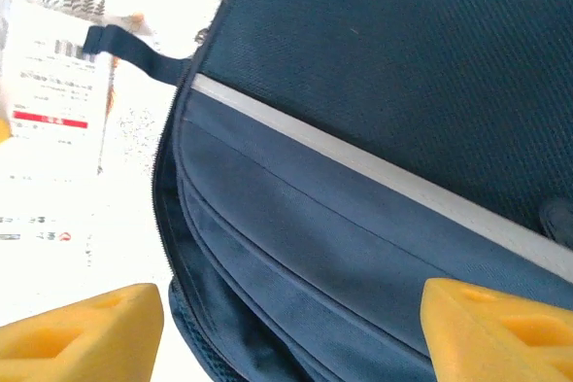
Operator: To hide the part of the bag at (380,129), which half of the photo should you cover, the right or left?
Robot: Right
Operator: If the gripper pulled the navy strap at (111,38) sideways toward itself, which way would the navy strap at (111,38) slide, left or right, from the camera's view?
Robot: Right
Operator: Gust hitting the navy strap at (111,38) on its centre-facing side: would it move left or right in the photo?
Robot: Left
